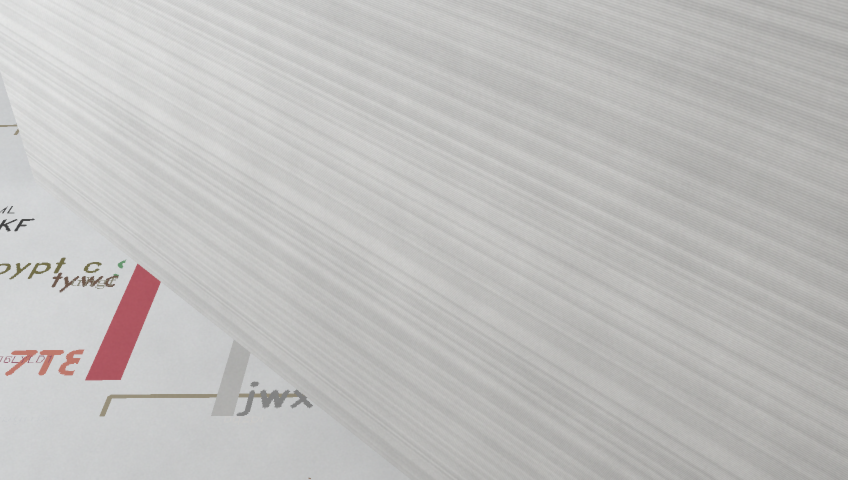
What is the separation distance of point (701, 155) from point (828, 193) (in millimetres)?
22

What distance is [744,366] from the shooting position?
18.6 cm

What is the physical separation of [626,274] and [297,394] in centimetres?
16.4

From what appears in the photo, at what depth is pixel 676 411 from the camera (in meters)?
0.205

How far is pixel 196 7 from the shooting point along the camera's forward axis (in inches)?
10.96

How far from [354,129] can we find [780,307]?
0.110 metres

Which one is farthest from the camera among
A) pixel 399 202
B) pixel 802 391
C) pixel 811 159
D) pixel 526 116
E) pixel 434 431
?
pixel 434 431

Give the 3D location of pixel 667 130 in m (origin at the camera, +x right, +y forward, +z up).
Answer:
(0.040, 0.176, 0.018)

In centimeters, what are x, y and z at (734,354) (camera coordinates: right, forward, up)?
(5.4, 18.7, -2.0)

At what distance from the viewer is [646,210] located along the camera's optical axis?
0.615ft

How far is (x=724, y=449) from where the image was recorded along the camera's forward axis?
0.200m

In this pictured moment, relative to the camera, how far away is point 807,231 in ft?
0.537

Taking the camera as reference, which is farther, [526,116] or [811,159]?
[526,116]

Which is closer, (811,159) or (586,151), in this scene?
(811,159)

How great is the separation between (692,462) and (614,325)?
0.101 feet

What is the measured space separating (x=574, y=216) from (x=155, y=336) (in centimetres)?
20.5

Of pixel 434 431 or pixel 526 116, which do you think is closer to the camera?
pixel 526 116

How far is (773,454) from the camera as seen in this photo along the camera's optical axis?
0.625ft

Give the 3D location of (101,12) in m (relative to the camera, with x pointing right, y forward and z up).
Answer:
(-0.098, 0.325, 0.069)

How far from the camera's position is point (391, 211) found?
251mm

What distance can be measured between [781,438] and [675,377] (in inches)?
0.88

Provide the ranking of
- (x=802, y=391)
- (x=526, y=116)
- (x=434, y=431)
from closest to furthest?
(x=802, y=391)
(x=526, y=116)
(x=434, y=431)

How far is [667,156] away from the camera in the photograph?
0.178 meters
